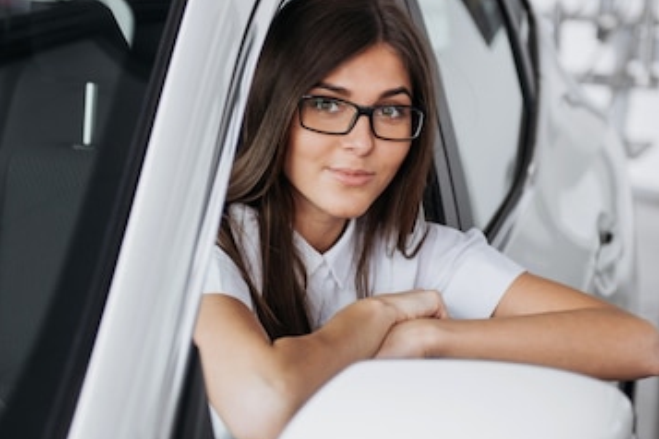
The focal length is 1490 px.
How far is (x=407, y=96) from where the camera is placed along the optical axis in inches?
68.8

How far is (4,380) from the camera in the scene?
3.75ft

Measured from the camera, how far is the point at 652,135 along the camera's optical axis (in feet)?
26.0

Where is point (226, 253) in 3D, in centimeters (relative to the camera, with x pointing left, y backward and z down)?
(12, -166, 4)

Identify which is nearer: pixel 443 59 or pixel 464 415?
pixel 464 415

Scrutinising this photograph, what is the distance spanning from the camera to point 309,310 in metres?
1.77

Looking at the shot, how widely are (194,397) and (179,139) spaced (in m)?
0.20

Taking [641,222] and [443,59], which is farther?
[641,222]

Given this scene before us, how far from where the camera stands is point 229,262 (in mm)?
1641

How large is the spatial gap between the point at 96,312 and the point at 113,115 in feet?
0.63

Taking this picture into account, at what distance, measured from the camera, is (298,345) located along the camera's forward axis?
1.44 m

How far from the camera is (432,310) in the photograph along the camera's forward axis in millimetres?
1661

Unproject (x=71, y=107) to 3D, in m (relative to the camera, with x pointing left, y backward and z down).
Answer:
(0.23, -1.30, -0.10)

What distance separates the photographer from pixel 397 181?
1819 millimetres

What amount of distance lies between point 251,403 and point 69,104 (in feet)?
1.04

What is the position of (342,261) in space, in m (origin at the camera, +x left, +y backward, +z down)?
(-0.02, -1.84, 0.05)

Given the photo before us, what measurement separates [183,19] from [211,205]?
165 millimetres

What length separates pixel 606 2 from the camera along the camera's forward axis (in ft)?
21.2

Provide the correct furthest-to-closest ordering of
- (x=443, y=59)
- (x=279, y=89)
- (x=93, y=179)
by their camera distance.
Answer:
(x=443, y=59) → (x=279, y=89) → (x=93, y=179)

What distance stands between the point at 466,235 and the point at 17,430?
921 millimetres

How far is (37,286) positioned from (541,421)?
1.34 ft

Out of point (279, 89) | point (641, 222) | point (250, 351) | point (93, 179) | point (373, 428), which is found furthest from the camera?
point (641, 222)
